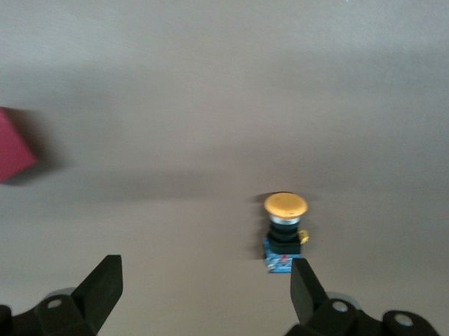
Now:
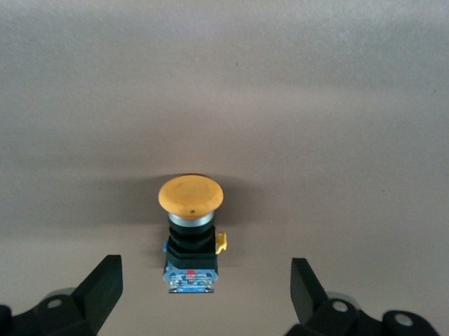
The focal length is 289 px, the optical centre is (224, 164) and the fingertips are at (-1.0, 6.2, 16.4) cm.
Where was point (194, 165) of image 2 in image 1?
[286, 186]
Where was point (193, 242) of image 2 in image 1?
[286, 235]
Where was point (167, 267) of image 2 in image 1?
[268, 253]
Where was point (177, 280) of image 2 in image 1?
[275, 263]
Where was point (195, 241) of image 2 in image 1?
[287, 234]
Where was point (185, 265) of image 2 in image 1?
[281, 251]
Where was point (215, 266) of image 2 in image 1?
[300, 252]
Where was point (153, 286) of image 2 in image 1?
[257, 267]
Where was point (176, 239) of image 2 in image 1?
[275, 233]
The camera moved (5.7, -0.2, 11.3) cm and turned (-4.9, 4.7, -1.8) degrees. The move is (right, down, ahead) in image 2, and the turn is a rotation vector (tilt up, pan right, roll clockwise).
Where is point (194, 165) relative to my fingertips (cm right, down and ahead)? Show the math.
Match in image 1: (286, 186)
Lens distortion: small
Without the rotation = (286, 186) rotated by (4.9, -4.7, 1.8) degrees = (261, 163)
Parallax in x = 261 − 194 = 67 px
Pixels from centre = 261 − 224 = 37 px
Depth = (focal length × move right − pixels from centre × move ahead) / parallax = (289 × 5.7 − 37 × 11.3) / 67 = (1647.3 − 418.1) / 67 = 1229.2 / 67 = 18.3 cm
Right of the camera = (x − centre x) × depth / focal length = (194 − 224) × 18.3 / 289 = -1.9 cm
Down from the camera = (y − centre y) × depth / focal length = (165 − 164) × 18.3 / 289 = 0.1 cm
From the fingertips = (right, down, depth) − fingertips = (-1.9, 0.1, 18.3) − (-1.0, 6.2, 16.4) = (-0.9, -6.1, 1.9) cm
Between the fingers? no
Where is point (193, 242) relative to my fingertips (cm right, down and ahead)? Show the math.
Match in image 1: (286, 235)
Lens distortion: small
Without the rotation = (286, 235) rotated by (4.9, -4.7, 1.8) degrees = (259, 210)
Parallax in x = 259 − 193 = 66 px
Pixels from centre = 259 − 224 = 35 px
Depth = (focal length × move right − pixels from centre × move ahead) / parallax = (289 × 5.7 − 35 × 11.3) / 66 = (1647.3 − 395.5) / 66 = 1251.8 / 66 = 19.0 cm
Right of the camera = (x − centre x) × depth / focal length = (193 − 224) × 19.0 / 289 = -2.0 cm
Down from the camera = (y − centre y) × depth / focal length = (242 − 164) × 19.0 / 289 = 5.1 cm
From the fingertips = (right, down, depth) − fingertips = (-2.0, 5.1, 19.0) − (-1.0, 6.2, 16.4) = (-1.0, -1.1, 2.6) cm
Between the fingers? no
